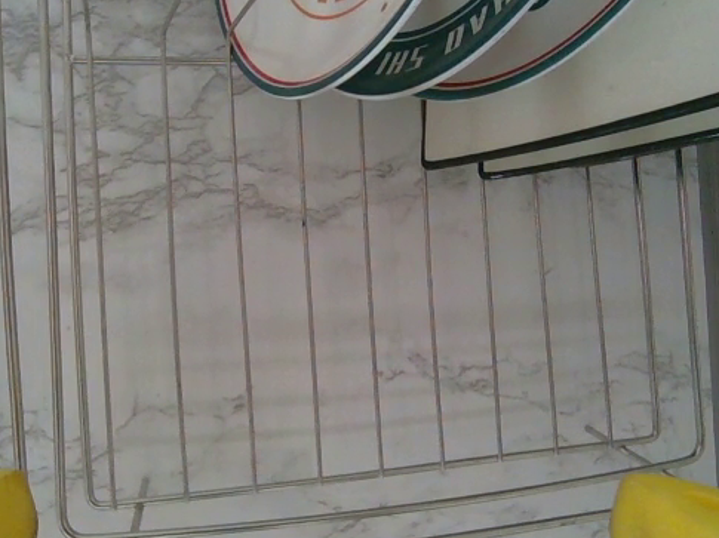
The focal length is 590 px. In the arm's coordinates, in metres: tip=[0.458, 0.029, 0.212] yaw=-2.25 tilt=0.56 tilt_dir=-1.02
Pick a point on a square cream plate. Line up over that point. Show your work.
Square cream plate: at (617, 82)
Spot straight below the gripper: (244, 387)
Error right in the image ≈ 0.126 m
Error up in the image ≈ 0.118 m
Image right, in the arm's axes = (cos(yaw), sin(yaw)) = (cos(-2.25), sin(-2.25)) = (-0.628, -0.778)
Image up, in the arm's axes = (-sin(yaw), cos(yaw)) = (0.778, -0.628)
Move = error right * image right + error up * image up = 0.126 * (-0.628, -0.778) + 0.118 * (0.778, -0.628) = (0.013, -0.172) m
New position = tip + move = (0.458, 0.029) + (0.013, -0.172) = (0.471, -0.143) m
Length of the move = sqrt(0.013^2 + (-0.172)^2) = 0.172 m
Lined up already (within 0.02 m)? 0.172 >= 0.02, so no
